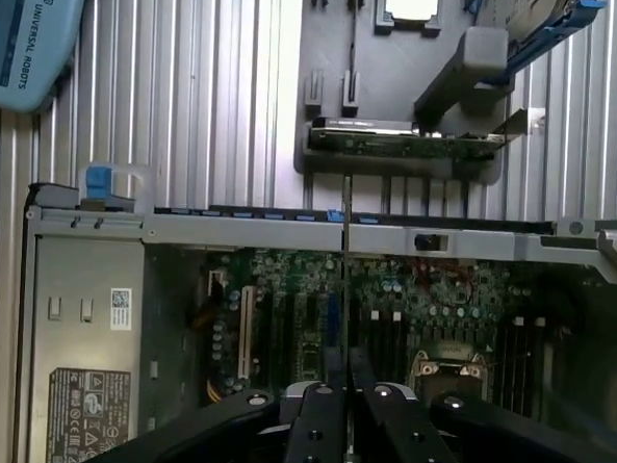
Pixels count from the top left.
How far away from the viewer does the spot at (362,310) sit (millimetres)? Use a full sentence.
Seen from the camera, the spot at (362,310) lies at a depth of 392 mm.
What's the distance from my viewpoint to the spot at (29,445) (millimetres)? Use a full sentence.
The distance from the camera to the spot at (29,445) is 245 mm.
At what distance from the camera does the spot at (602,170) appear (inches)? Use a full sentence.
In this image, the depth of the spot at (602,170) is roughly 16.3 in.
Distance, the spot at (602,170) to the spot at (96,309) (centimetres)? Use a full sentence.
Measured in 3D, the distance from the spot at (602,170) to the spot at (96,309) is 47.5 cm.
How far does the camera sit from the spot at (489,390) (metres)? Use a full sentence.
Relative to the camera, the spot at (489,390) sits at a depth of 0.392 m.
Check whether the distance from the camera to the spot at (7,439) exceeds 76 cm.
no
